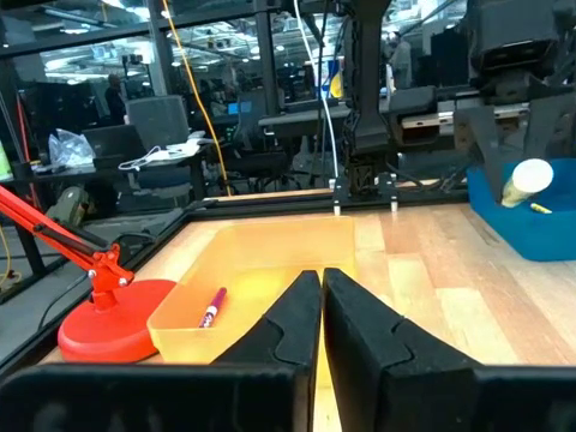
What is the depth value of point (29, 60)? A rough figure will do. The depth is 320 cm.
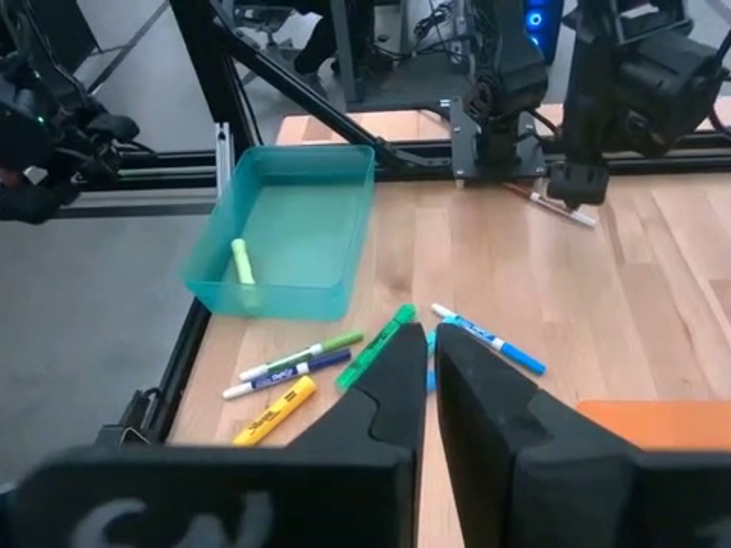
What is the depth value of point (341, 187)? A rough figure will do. The depth is 72 cm.
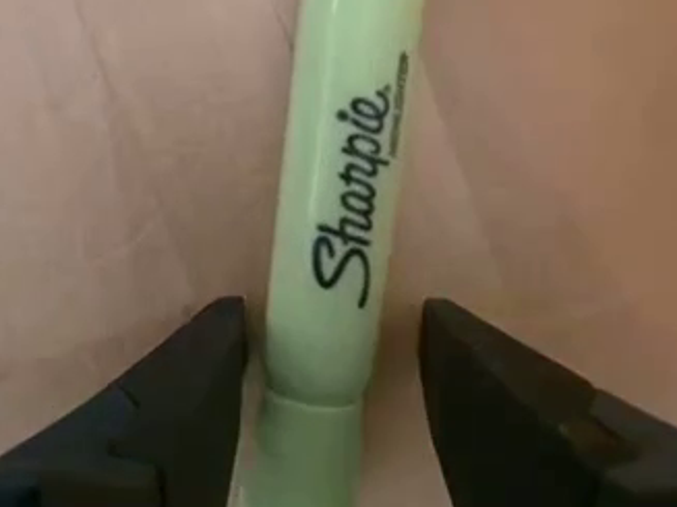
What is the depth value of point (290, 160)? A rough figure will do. The depth is 10 cm.
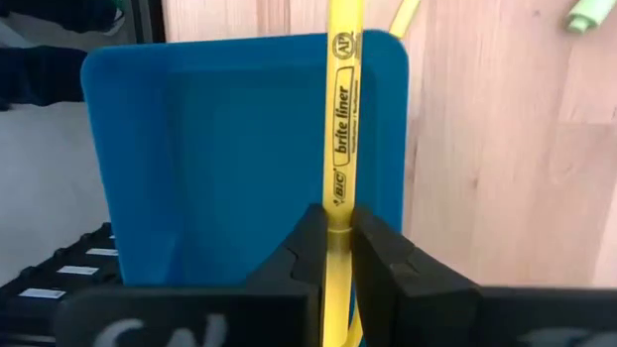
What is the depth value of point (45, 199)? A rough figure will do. The depth is 123 cm.
